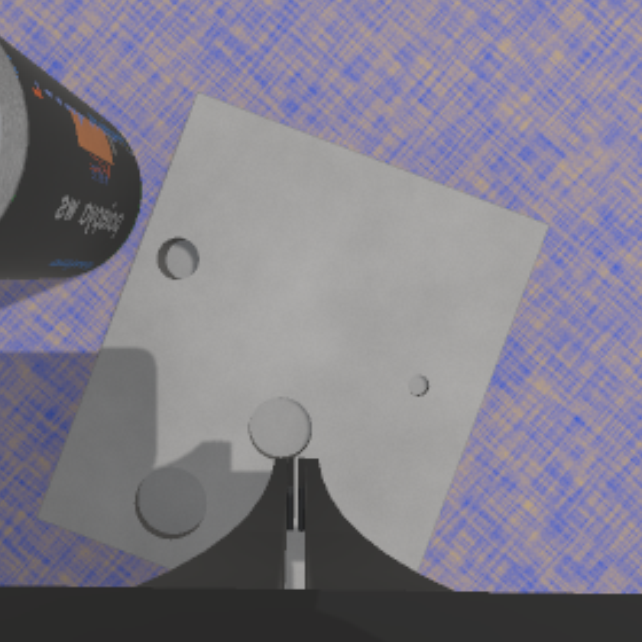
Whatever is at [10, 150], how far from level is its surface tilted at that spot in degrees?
about 44°
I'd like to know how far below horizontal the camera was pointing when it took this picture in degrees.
about 86°
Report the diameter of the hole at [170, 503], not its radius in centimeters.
about 2.5 cm
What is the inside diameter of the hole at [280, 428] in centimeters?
about 2.2 cm
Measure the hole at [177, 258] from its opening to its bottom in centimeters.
about 1.7 cm
